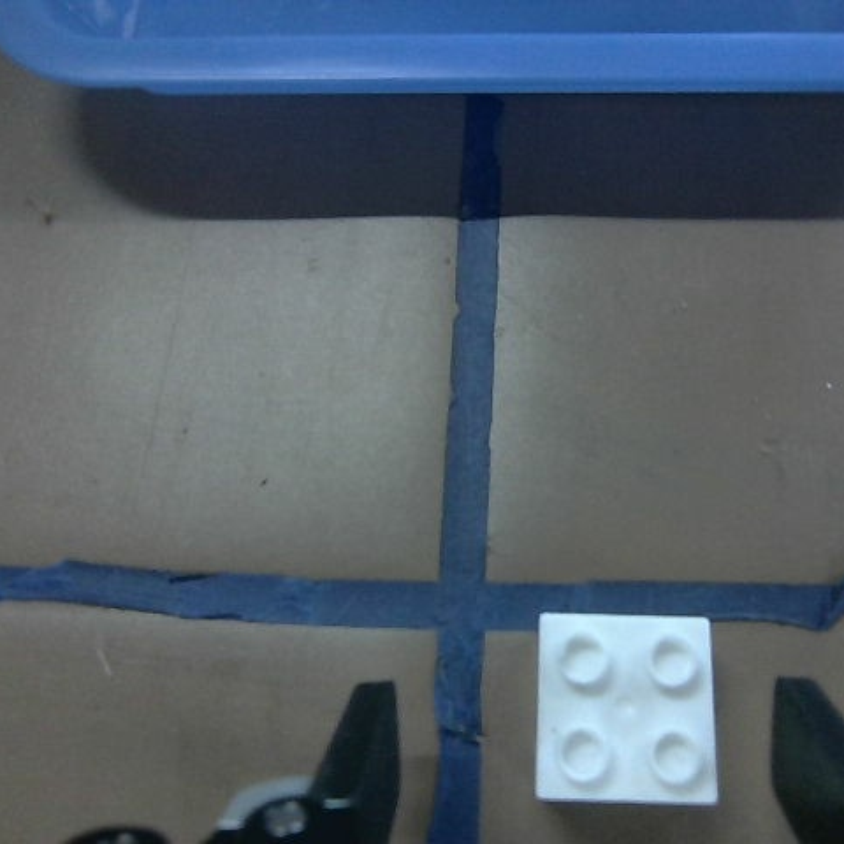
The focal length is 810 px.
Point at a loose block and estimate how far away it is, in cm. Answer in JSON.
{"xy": [630, 707], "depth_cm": 15.0}
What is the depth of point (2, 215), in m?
0.209
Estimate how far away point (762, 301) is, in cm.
19.6
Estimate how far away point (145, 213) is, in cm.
20.8
